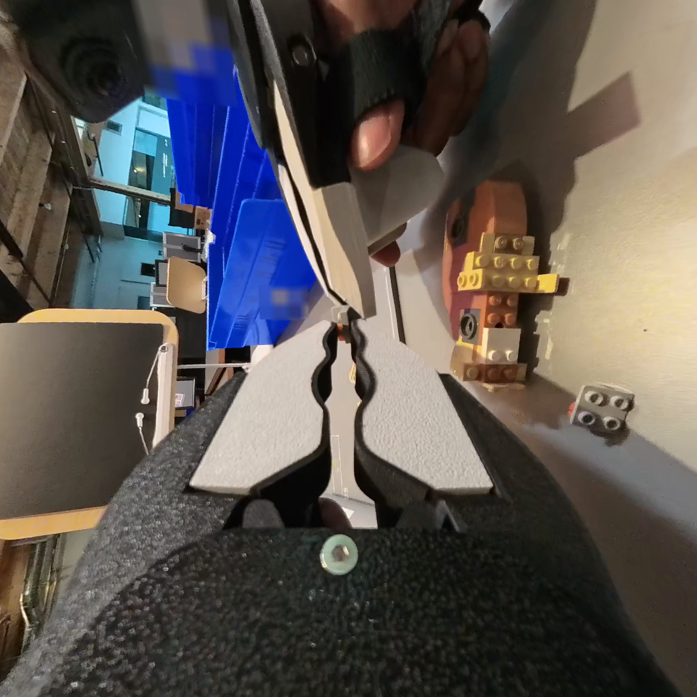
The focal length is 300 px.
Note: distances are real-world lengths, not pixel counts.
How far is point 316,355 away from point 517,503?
0.223 ft

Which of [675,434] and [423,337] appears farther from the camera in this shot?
[423,337]

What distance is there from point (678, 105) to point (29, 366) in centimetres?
71.7

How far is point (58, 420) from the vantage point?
456 millimetres

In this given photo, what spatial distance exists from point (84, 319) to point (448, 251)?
59.8 cm

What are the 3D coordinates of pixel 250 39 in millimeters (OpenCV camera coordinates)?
(-36, -111, 108)

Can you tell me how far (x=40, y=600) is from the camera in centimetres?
459.2

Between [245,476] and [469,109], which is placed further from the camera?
[469,109]

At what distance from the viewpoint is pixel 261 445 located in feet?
0.23

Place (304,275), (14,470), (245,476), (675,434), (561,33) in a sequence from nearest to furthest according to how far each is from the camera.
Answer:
1. (245,476)
2. (675,434)
3. (561,33)
4. (304,275)
5. (14,470)

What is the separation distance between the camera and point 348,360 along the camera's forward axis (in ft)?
0.93

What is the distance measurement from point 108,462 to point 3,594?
674.2cm

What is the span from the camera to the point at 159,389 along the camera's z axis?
491mm

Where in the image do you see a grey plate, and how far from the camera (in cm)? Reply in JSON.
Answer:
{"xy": [602, 409], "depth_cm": 11.2}

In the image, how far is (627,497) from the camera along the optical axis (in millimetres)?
109

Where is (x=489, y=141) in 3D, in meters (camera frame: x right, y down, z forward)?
(0.077, -0.113, 0.166)

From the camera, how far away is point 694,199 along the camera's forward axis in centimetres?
9.9

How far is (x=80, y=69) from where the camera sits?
0.381 feet

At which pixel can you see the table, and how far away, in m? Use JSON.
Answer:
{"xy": [627, 222], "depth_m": 0.113}
